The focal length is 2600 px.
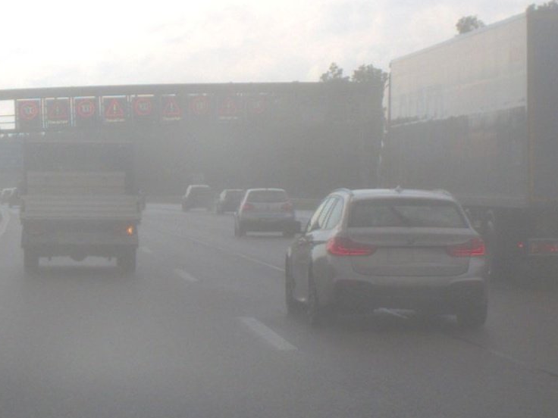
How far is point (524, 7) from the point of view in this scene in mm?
36347

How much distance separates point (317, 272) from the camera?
25.6 metres

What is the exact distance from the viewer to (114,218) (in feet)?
150

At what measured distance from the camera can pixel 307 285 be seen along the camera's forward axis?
83.5 ft

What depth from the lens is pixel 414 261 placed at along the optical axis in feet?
83.6

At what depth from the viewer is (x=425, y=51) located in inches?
1432

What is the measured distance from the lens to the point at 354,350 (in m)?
25.4

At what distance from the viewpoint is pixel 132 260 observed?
43332mm

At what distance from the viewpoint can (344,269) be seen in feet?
84.0
